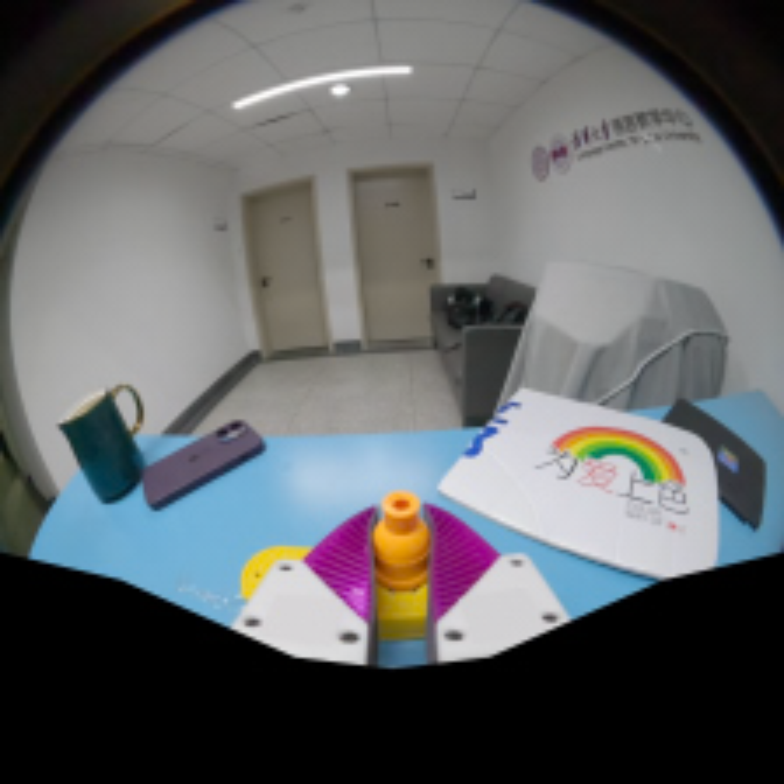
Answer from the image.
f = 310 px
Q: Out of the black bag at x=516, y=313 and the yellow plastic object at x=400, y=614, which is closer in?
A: the yellow plastic object
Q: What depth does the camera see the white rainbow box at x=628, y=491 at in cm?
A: approximately 19.9 cm
